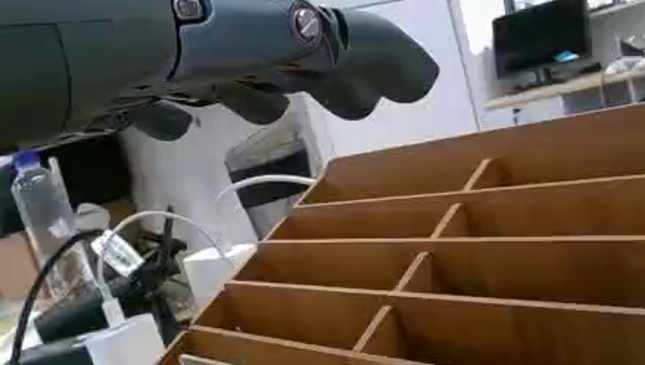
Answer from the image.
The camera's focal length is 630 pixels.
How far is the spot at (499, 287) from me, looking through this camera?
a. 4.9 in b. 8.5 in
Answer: b
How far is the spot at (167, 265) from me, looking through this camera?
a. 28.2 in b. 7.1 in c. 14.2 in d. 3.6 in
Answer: a
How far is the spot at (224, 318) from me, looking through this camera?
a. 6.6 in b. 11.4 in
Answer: b
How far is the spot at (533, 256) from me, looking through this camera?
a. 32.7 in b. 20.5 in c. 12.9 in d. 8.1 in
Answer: d
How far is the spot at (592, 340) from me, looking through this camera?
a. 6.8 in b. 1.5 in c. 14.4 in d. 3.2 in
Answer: a
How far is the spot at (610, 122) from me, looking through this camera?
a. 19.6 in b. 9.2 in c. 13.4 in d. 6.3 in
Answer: b
